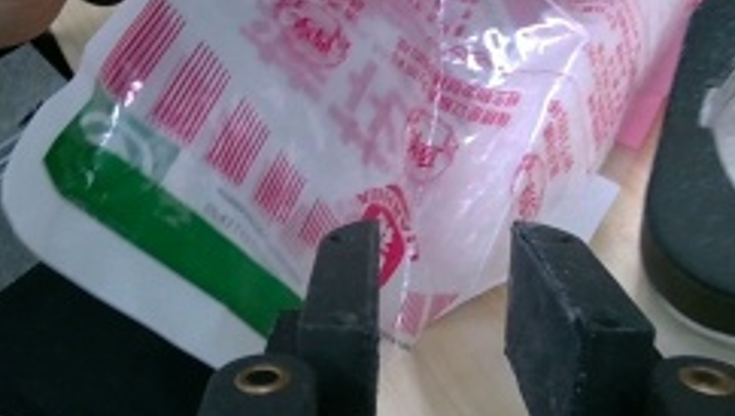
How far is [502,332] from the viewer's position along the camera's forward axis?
0.190m

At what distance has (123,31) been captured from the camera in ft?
0.454

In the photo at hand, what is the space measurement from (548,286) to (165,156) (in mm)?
89

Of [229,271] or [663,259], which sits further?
[229,271]

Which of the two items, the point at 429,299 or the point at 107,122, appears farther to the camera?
the point at 429,299

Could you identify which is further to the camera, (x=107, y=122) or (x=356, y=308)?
(x=107, y=122)

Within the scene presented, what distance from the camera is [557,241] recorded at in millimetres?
99

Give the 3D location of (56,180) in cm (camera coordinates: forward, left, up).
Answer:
(13.3, 6.2, 0.5)

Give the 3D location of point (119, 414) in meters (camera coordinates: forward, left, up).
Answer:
(0.305, 0.114, -0.096)

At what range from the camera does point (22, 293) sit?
36.6 centimetres

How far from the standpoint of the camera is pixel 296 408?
0.216 ft

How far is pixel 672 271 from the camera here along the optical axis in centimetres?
10.3

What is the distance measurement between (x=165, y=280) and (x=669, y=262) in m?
0.099

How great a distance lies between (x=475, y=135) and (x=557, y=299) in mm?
101

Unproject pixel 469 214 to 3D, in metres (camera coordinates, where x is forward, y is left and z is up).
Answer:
(0.175, -0.027, -0.002)

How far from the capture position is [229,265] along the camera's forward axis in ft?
0.482

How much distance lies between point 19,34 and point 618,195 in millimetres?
206

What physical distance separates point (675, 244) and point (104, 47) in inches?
4.50

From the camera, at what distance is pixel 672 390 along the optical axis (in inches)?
2.65

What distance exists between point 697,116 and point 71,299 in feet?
1.050

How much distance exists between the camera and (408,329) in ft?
0.612

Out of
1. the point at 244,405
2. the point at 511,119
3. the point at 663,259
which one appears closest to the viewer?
the point at 244,405

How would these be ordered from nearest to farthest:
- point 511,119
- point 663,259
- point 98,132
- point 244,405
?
point 244,405 → point 663,259 → point 98,132 → point 511,119
